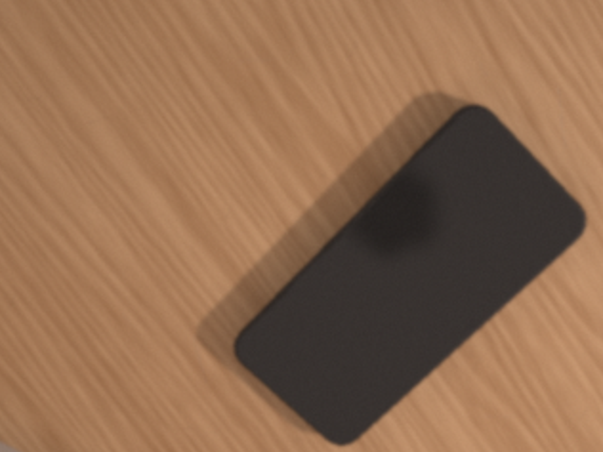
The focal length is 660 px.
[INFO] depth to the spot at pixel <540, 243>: 9.9 inches
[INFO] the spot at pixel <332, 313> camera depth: 10.5 inches
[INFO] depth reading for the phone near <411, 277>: 10.2 inches
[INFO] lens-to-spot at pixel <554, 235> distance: 9.9 inches
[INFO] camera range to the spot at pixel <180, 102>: 10.5 inches
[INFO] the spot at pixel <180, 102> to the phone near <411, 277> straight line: 4.5 inches
